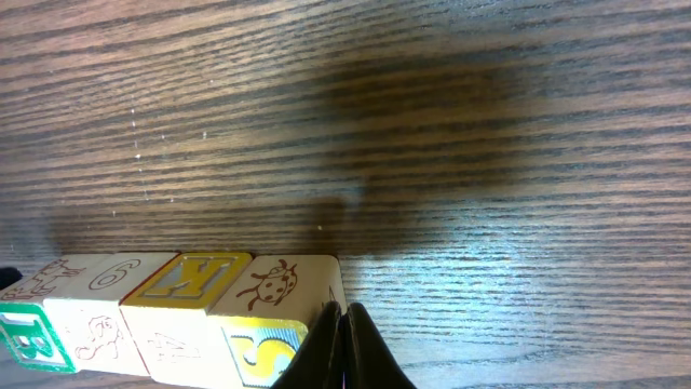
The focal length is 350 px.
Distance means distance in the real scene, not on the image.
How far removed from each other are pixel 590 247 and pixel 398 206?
0.169 feet

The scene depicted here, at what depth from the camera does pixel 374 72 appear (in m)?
0.09

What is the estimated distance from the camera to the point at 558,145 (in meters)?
0.09

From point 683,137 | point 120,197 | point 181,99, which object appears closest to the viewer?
point 683,137

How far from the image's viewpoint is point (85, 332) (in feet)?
0.35

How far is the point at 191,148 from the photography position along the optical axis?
0.363 feet

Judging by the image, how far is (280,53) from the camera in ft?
0.30

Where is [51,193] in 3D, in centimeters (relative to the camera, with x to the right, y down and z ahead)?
(-11.2, 0.0, 13.3)

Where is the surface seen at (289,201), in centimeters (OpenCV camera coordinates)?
(-1.6, 0.3, 10.9)

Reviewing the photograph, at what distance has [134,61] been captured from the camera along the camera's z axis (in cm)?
10.4

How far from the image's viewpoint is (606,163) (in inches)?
3.32

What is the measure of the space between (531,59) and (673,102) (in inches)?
1.24

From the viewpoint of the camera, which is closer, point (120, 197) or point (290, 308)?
point (290, 308)

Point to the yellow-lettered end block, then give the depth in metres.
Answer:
[270,313], 0.091 metres

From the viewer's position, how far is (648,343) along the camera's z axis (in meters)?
0.10

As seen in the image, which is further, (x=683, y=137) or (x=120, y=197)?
(x=120, y=197)

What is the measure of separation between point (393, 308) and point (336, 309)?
35 mm

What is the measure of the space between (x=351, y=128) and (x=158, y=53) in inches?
2.39
